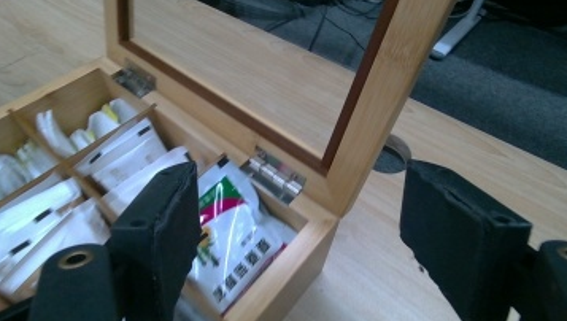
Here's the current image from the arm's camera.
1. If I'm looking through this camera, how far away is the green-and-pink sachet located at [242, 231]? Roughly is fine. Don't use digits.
One hundred ninety-nine millimetres.
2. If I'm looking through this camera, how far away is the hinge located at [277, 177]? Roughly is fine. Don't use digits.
Two hundred five millimetres.
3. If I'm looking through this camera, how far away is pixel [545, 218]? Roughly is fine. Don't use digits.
Two hundred eighty-four millimetres.
